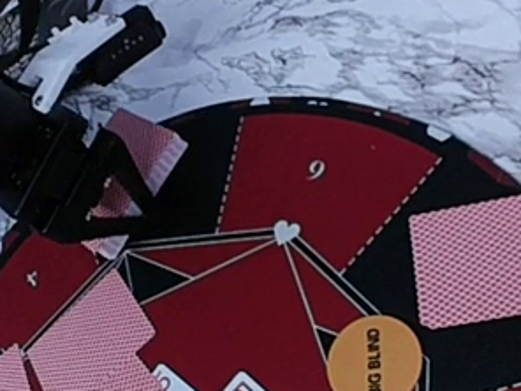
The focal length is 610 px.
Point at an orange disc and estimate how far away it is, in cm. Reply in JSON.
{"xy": [377, 353], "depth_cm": 29.3}
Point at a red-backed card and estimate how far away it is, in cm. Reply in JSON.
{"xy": [498, 259], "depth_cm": 28.7}
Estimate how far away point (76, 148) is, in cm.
31.5
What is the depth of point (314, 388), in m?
0.304
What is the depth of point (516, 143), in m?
0.310
